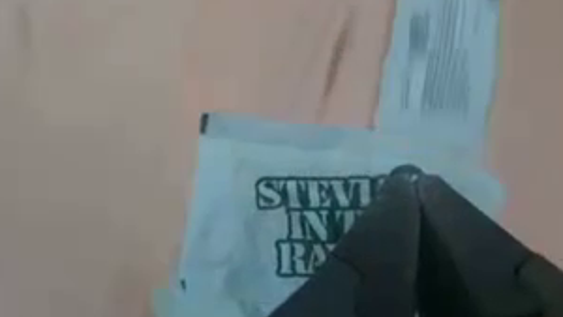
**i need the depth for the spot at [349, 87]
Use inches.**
6.9in

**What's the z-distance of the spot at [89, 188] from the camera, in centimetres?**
16.5cm

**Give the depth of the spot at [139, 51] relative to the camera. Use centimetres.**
17.4cm

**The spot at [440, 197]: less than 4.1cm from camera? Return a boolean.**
false

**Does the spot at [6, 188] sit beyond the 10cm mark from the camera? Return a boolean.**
true

